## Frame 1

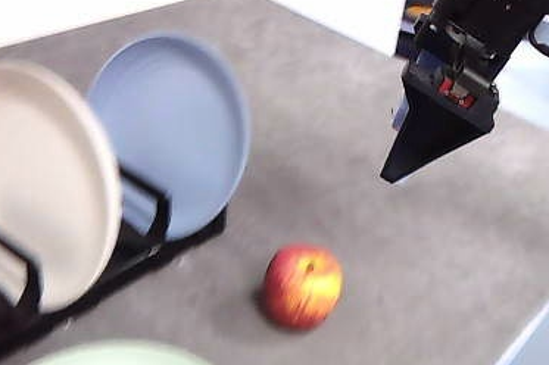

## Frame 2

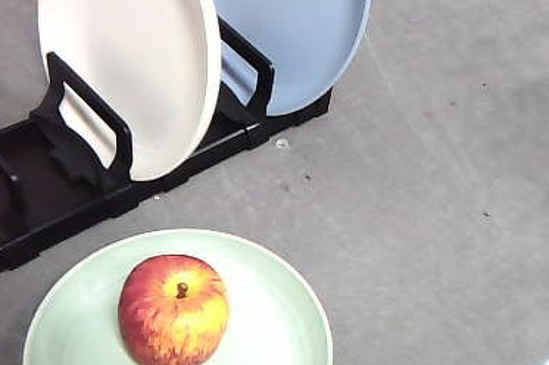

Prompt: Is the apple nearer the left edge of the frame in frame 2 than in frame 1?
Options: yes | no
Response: yes

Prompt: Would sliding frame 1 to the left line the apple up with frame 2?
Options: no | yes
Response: yes

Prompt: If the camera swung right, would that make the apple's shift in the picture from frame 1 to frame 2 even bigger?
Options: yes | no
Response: yes

